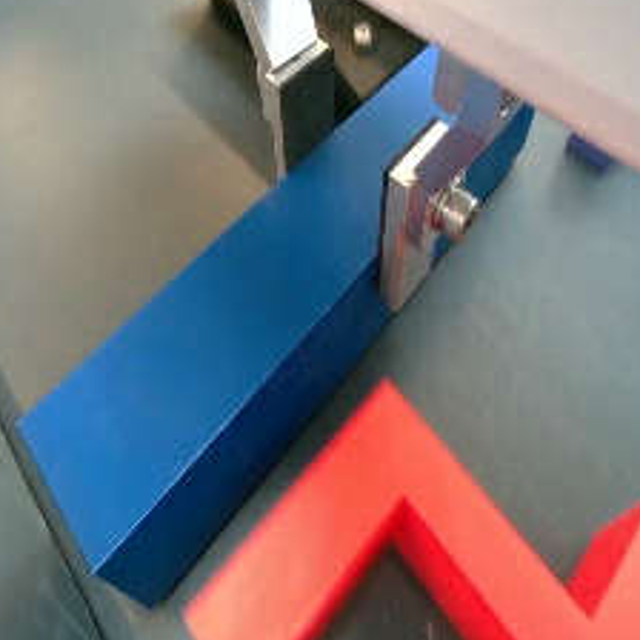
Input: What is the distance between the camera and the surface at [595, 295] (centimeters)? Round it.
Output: I'd estimate 17 centimeters.
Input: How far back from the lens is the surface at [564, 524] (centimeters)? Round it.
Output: The depth is 13 centimeters.
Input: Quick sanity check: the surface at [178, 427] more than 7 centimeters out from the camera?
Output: Yes
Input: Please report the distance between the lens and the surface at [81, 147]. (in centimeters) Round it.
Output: Its depth is about 21 centimeters.
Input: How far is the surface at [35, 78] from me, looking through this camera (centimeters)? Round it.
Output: It's 23 centimeters away.
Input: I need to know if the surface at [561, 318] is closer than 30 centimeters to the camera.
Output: Yes
